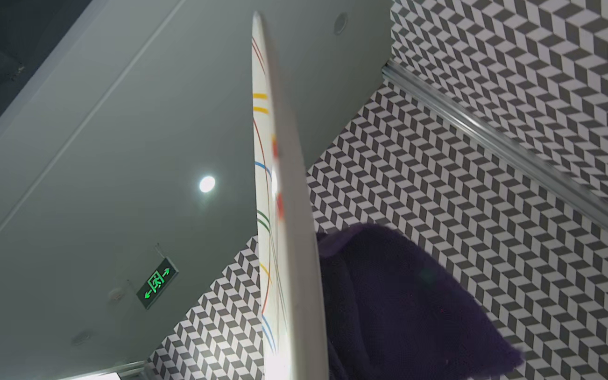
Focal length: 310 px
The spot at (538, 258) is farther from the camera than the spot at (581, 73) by 166mm.
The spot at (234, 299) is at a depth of 781mm.
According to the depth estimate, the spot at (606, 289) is 603mm from the camera.
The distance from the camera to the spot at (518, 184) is 700mm.
